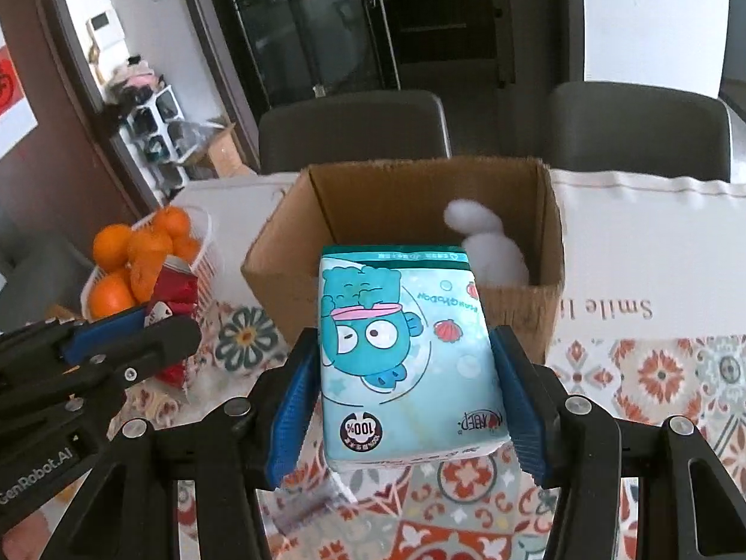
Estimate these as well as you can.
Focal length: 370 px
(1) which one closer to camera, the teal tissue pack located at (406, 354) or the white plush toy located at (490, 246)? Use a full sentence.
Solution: For the teal tissue pack located at (406, 354) versus the white plush toy located at (490, 246), closer to the camera is the teal tissue pack.
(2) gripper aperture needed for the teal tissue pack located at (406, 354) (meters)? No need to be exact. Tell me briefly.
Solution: The teal tissue pack located at (406, 354) measures 0.05 m across.
